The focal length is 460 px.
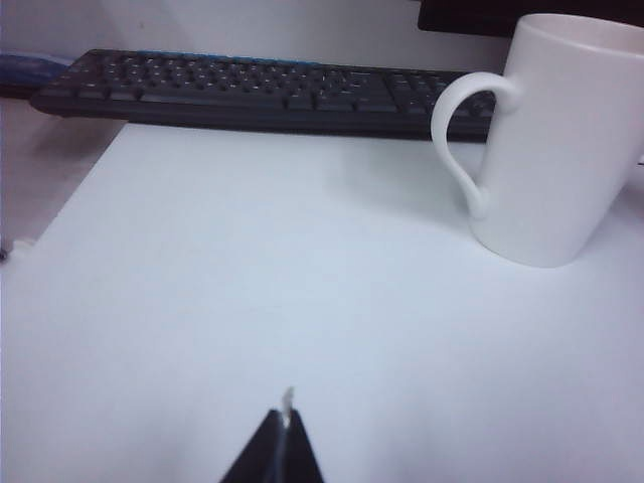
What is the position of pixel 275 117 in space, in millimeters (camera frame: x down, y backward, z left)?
(-103, -375, 45)

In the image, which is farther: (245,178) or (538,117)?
(245,178)

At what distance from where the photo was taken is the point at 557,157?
231 mm

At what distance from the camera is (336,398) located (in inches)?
7.54

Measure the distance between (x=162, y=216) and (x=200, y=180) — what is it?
4.8 cm

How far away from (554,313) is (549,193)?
0.210 feet

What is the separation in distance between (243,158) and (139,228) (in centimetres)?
10.7

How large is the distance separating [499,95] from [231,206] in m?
0.17

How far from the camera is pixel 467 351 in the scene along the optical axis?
0.717 ft

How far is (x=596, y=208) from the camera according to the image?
0.25m

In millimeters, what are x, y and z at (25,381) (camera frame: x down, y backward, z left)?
(56, -184, 122)

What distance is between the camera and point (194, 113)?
366mm

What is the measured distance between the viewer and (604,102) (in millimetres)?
208

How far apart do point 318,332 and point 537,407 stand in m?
0.10

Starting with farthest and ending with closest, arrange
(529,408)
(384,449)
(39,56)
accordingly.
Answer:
(39,56) > (529,408) > (384,449)

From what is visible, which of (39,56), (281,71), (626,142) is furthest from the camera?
(39,56)

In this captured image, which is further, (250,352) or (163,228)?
(163,228)

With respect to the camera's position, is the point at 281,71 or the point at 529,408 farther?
the point at 281,71

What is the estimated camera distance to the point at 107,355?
19.7 centimetres

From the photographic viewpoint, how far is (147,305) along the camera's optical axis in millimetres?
222

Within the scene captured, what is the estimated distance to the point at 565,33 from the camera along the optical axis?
0.26 metres

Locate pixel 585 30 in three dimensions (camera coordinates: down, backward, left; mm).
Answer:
(-120, -259, -144)

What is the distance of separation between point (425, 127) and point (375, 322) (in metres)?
0.22
